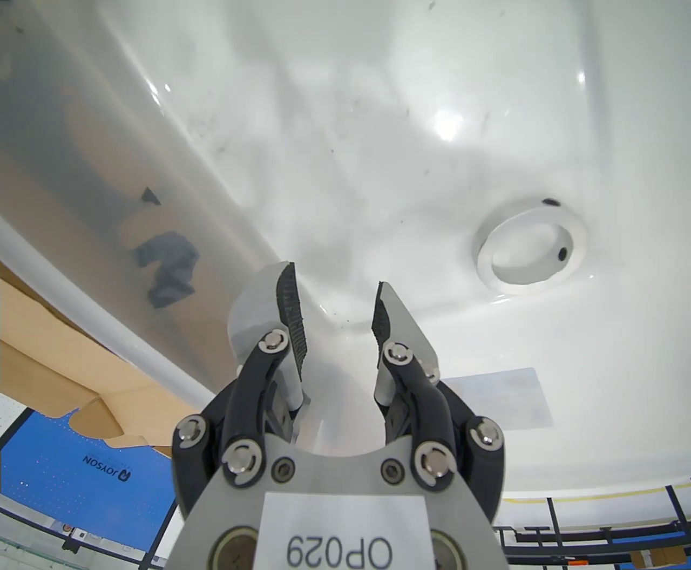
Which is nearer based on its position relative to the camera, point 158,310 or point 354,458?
point 354,458

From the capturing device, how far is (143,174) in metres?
0.111

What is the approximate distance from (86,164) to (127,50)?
0.221 ft

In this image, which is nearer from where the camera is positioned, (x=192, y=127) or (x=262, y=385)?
(x=262, y=385)

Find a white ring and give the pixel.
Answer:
(532,246)

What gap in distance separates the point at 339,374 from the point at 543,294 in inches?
5.32

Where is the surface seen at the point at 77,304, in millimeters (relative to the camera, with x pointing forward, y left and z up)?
(81, 86, -4)

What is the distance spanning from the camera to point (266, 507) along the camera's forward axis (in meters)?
0.052

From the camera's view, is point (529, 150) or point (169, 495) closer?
point (529, 150)

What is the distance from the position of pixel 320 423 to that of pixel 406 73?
180mm

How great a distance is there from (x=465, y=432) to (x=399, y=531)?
0.107 ft

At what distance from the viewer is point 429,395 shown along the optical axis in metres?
0.075

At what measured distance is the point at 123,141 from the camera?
10.7cm

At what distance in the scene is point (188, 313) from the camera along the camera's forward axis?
110 mm

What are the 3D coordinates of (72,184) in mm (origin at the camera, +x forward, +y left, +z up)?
(87, 96, 39)

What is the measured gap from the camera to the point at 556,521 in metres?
2.218

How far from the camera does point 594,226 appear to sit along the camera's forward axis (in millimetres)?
120

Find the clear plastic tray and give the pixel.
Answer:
(378, 135)

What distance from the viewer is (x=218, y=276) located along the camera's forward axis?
0.129 meters
